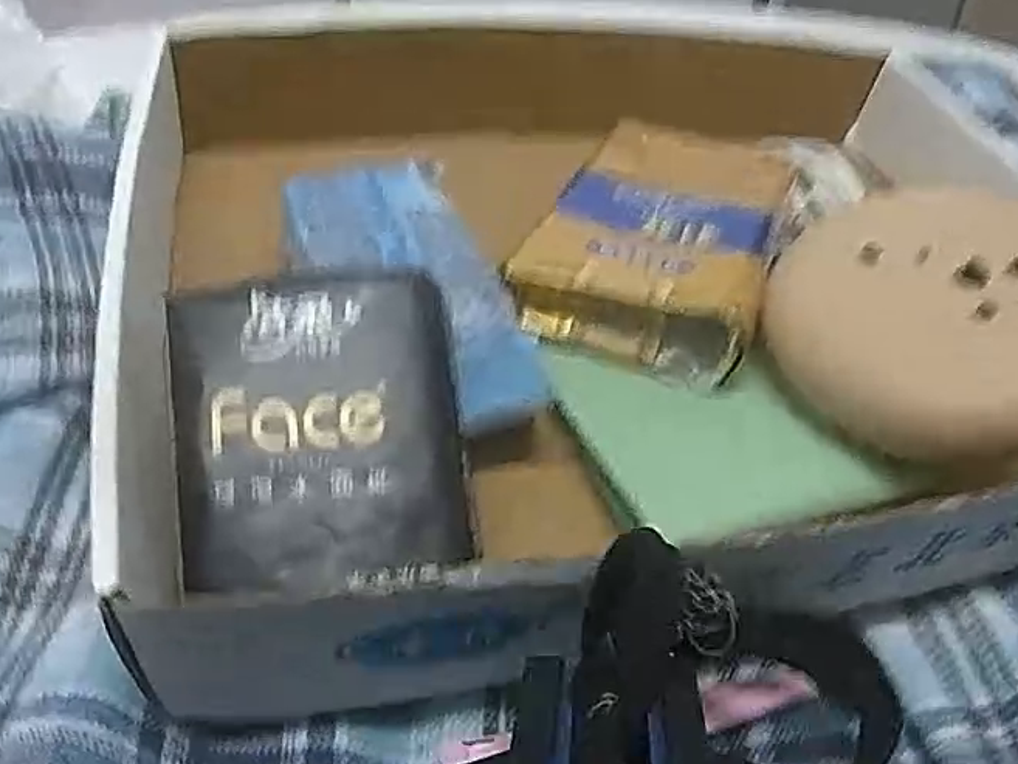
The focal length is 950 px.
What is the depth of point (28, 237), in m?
0.185
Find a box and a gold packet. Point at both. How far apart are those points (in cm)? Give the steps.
Box: at (507, 95), depth ≈ 26.9 cm
Gold packet: at (645, 262), depth ≈ 20.6 cm
Offset across the image ≈ 7.4 cm
Depth offset = 26.9 − 20.6 = 6.3 cm
Distance = √(offset across the image² + depth offset²) = √(7.4² + 6.3²) = 9.7 cm
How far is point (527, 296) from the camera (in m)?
0.203
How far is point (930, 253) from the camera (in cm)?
20.8
